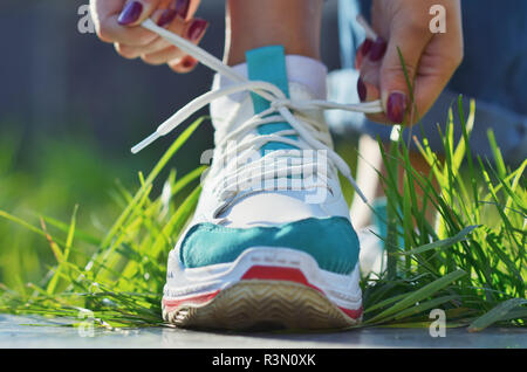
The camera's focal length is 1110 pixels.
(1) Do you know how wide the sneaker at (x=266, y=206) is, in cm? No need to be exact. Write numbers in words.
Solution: eleven centimetres
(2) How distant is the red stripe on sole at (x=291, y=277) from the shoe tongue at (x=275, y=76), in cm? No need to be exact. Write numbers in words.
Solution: twenty centimetres
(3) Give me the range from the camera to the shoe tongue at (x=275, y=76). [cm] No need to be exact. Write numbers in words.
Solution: sixty-nine centimetres
